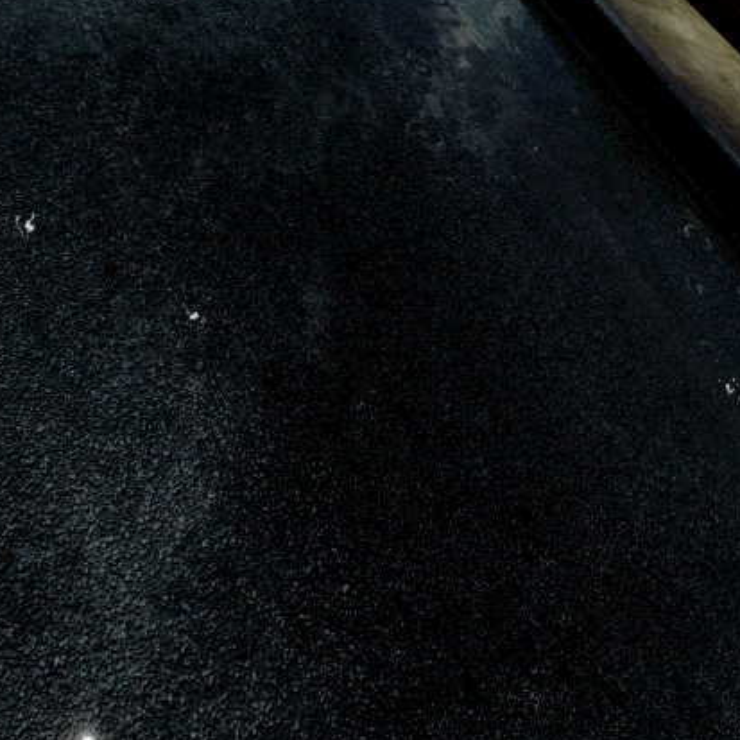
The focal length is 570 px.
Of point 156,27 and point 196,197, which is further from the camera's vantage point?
point 156,27

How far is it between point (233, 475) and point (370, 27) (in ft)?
11.1

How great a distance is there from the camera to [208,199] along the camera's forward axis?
245 cm

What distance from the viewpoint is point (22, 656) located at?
140 centimetres

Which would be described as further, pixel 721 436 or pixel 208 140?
pixel 721 436

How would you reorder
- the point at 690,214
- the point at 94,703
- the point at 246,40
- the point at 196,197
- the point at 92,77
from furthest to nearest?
the point at 690,214
the point at 246,40
the point at 92,77
the point at 196,197
the point at 94,703

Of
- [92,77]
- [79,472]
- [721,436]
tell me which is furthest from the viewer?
[721,436]

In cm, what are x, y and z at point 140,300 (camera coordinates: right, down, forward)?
(-80, -24, 206)

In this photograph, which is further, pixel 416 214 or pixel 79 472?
pixel 416 214

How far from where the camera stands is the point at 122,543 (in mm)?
1615

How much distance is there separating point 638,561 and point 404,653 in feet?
3.69

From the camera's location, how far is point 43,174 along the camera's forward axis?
2.20m

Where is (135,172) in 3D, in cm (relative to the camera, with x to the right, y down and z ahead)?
(-94, -79, 238)

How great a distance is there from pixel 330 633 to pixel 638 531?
55.9 inches

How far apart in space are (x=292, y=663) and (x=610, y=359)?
2161mm

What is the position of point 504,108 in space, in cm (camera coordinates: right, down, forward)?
(96, -186, 405)

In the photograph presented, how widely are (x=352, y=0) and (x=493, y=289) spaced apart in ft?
8.35

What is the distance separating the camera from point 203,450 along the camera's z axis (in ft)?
6.06

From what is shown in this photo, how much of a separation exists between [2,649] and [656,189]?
15.6ft

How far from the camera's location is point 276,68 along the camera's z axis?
3188 mm

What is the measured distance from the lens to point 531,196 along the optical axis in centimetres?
352

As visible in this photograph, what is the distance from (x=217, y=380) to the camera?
6.57 ft

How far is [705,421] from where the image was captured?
9.66ft
